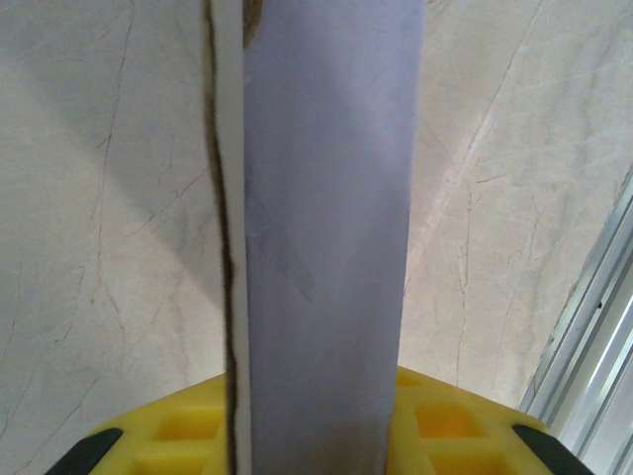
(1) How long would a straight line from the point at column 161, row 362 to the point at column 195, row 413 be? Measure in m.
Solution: They're about 0.13 m apart.
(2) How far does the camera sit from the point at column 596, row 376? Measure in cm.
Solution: Close to 22 cm.
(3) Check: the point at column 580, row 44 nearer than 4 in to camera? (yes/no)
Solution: no
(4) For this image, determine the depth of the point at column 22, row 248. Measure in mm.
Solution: Roughly 174 mm.
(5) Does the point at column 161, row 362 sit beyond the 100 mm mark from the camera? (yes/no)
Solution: yes
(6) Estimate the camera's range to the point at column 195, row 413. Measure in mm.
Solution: Maybe 71 mm.
